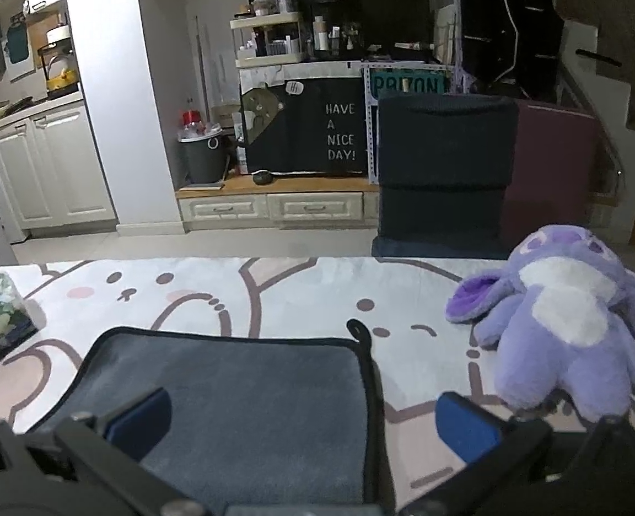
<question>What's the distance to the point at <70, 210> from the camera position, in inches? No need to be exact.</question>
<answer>I'd estimate 89 inches.</answer>
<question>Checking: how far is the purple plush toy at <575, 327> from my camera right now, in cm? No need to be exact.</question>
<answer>Its depth is about 29 centimetres.</answer>
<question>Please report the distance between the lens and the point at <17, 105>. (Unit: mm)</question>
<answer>The camera is 2079 millimetres from the point at <17, 105>.</answer>
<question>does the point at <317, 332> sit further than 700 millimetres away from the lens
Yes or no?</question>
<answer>no</answer>
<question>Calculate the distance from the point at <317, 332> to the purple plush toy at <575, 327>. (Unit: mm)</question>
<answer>The distance is about 250 millimetres.</answer>
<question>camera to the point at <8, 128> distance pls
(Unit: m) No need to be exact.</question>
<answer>1.94 metres from the camera.</answer>
